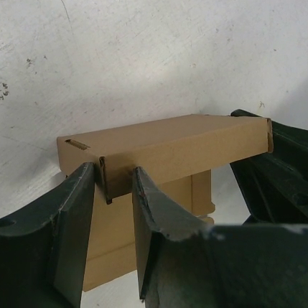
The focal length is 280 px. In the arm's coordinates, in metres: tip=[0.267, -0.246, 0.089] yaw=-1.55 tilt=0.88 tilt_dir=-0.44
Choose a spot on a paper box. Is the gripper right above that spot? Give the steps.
Paper box: at (166, 146)
Spot straight below the gripper: (112, 171)
Error right in the picture: about 0.031 m
Error up in the picture: about 0.011 m
Picture right, in the arm's axes = (cos(yaw), sin(yaw)) = (cos(-1.55), sin(-1.55)) = (0.021, -1.000)
Picture up, in the arm's axes = (-sin(yaw), cos(yaw)) = (1.000, 0.021)
Move = error right * picture right + error up * picture up = 0.031 * (0.021, -1.000) + 0.011 * (1.000, 0.021) = (0.012, -0.031) m
Goal = tip + move = (0.267, -0.246) + (0.012, -0.031) = (0.279, -0.277) m
Distance to move = sqrt(0.012^2 + (-0.031)^2) = 0.033 m
Lined up (within 0.02 m)? 0.033 >= 0.02, so no
